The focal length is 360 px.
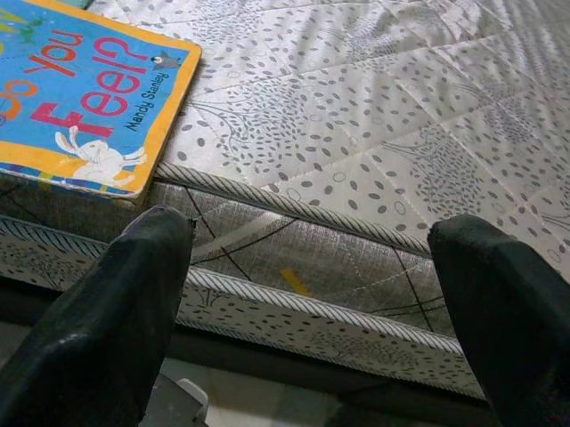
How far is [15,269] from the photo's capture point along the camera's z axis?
0.314 meters

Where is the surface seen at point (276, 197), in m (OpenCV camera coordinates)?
(-0.007, -0.008, 0.238)

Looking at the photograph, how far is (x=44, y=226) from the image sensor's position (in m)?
0.243

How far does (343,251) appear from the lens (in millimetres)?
242

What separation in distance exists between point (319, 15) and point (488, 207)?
10.25 inches

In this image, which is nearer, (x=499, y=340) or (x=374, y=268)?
(x=499, y=340)

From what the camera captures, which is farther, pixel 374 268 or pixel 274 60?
pixel 274 60

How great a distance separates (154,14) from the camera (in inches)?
12.45

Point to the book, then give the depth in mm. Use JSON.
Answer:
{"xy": [79, 98], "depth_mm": 228}

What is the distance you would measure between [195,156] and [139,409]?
190mm

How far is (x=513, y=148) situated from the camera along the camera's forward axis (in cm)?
34.2

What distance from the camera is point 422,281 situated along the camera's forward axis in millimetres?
248

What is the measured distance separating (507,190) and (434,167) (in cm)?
6.8

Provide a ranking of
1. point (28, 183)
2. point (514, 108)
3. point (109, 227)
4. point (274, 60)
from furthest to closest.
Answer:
point (514, 108), point (274, 60), point (109, 227), point (28, 183)

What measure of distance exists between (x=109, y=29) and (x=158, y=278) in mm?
276

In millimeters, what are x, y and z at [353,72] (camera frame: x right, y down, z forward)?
(62, -130, 343)

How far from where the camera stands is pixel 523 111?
384 mm

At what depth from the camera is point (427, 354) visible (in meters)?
0.297
